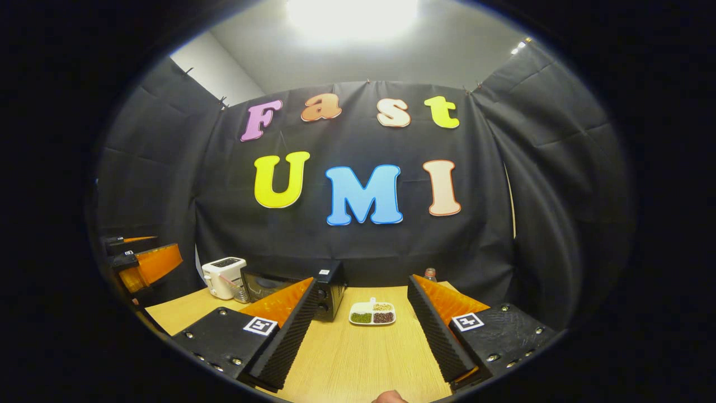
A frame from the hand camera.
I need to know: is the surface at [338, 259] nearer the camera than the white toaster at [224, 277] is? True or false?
False
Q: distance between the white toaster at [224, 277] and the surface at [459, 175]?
Roughly 1180 mm
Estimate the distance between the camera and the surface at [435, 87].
Roughly 911 mm
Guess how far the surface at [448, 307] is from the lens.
Roughly 87 mm
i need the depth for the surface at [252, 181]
Roughly 845 mm
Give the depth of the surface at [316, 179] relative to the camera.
Roughly 830 mm
